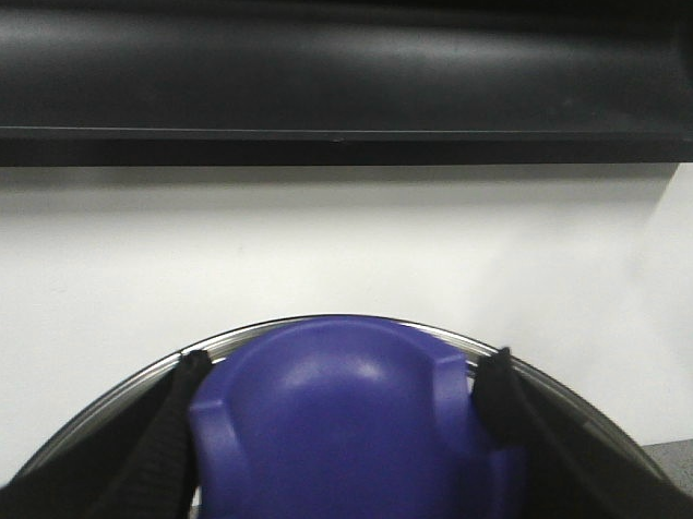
Q1. How far into the scene is pixel (624,37), counting from the camera (centimetres)? Roughly is fine. Just the number.
A1. 40

Q2. Which lies at the greater depth: pixel (411,196) or pixel (337,108)?
A2. pixel (411,196)

Q3. Please tell me the depth of pixel (468,236) as seen from the camera. I need it in centimetres. Roughly is fine. Just the number.
A3. 44

Q4. Does the camera see pixel (78,473) at a greater distance than pixel (222,460)? (yes/no)
A4. No

Q5. Quick check: how far is pixel (78,473) from pixel (222,460) (centimetres)? Roughly is fine. Just the number.
A5. 3

Q6. the camera and pixel (381,120) more than 50 cm apart? (yes/no)
A6. No

